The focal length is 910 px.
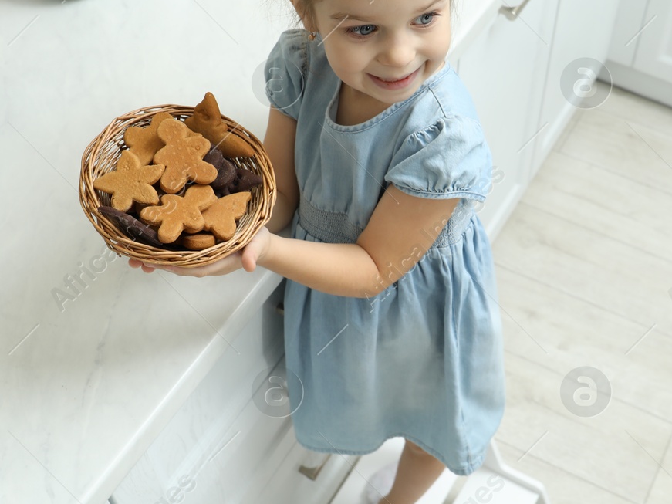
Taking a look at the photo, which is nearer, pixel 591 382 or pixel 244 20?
pixel 244 20

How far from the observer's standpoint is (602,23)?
6.16 ft

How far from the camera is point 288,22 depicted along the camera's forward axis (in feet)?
3.72

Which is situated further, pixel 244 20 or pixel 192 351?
pixel 244 20

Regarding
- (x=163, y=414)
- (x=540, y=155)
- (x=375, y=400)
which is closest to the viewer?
(x=163, y=414)

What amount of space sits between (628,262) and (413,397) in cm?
88

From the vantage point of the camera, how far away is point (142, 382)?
832mm

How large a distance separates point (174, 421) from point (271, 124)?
1.02 feet

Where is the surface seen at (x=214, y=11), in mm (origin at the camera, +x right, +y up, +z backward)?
(-151, 301, -1163)

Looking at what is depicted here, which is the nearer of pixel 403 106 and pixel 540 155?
pixel 403 106

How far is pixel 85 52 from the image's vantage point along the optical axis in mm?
1131

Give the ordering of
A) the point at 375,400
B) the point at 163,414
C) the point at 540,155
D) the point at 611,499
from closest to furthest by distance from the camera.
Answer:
the point at 163,414 → the point at 375,400 → the point at 611,499 → the point at 540,155

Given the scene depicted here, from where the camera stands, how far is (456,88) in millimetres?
885

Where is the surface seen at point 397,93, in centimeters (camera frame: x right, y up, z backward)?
(6, 14, -82)

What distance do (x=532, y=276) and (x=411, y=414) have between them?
0.75 meters

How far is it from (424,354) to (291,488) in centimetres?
37

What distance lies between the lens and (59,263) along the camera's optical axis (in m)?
0.91

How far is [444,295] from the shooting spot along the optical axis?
0.99 meters

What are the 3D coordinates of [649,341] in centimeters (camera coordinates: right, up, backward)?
(60, -17, -170)

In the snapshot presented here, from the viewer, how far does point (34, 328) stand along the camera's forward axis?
2.84 feet

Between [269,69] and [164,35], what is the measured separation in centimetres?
27

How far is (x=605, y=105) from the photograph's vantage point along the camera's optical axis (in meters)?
2.12

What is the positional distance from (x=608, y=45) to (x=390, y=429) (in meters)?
1.24
